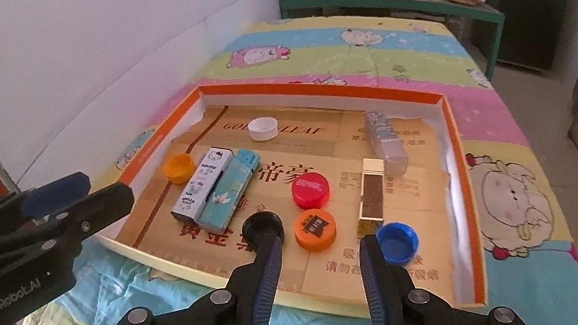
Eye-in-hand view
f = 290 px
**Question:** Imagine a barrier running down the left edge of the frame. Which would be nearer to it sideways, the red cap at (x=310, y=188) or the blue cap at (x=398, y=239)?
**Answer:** the red cap

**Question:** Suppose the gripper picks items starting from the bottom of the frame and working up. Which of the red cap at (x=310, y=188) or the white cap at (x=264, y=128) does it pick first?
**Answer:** the red cap

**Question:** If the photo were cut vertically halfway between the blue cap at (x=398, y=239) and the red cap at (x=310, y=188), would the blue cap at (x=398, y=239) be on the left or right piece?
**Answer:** right

